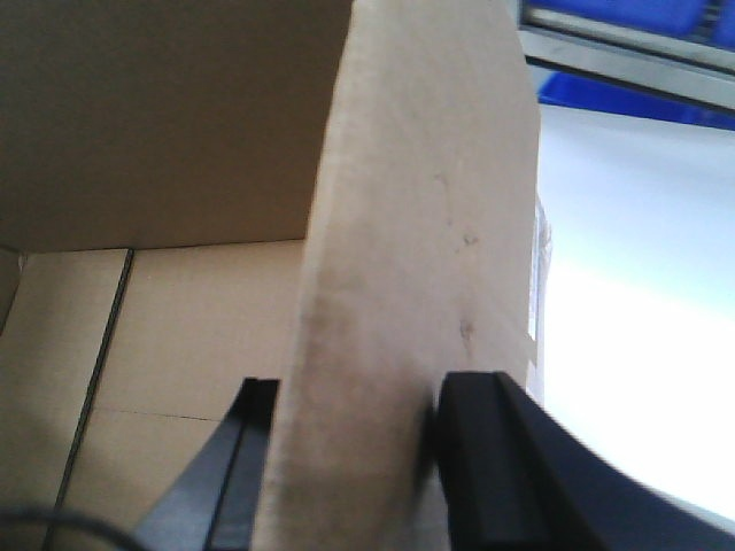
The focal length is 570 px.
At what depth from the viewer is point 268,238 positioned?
361mm

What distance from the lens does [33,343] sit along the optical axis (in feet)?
1.371

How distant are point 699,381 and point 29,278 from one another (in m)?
0.573

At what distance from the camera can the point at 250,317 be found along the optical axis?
1.213ft

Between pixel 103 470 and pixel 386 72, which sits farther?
pixel 103 470

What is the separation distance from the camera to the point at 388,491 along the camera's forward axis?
0.089 m

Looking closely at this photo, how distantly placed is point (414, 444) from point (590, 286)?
51.7 centimetres

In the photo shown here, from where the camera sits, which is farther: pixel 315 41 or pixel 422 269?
pixel 315 41

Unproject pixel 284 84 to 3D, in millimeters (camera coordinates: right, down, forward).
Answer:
(-32, -67, 218)

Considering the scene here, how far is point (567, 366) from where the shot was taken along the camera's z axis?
59.0 centimetres

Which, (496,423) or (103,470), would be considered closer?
(496,423)

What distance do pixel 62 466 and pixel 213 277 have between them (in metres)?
0.156

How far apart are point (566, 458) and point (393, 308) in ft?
0.114

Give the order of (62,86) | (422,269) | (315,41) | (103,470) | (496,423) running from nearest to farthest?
(496,423) < (422,269) < (315,41) < (62,86) < (103,470)

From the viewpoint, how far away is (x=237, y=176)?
29.6 cm

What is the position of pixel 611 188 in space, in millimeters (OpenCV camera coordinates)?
(277, -77, 637)

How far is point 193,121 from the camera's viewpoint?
257 mm

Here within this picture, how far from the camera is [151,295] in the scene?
1.324 feet

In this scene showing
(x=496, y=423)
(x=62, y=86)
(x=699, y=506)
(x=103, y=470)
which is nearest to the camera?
(x=496, y=423)

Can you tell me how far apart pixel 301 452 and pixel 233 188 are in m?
0.252

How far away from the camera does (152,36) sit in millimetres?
207

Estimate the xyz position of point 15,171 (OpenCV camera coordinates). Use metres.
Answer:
(-0.206, -0.050, 0.332)

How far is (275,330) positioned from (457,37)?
0.260 m
